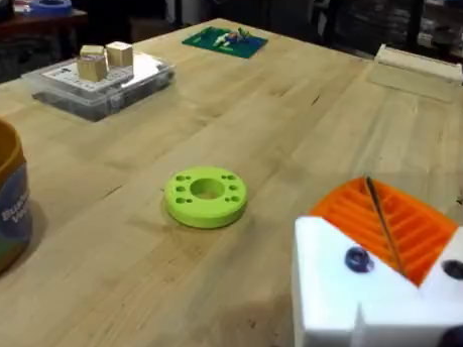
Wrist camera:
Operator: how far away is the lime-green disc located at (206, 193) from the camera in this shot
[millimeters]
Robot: 419 mm or so.
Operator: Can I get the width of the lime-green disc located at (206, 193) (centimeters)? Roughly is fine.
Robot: Probably around 9 cm.
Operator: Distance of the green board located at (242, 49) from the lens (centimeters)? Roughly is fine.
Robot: 86 cm.
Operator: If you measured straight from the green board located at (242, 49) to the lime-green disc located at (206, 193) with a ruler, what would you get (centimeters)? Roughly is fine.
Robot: Around 54 cm, point to point.
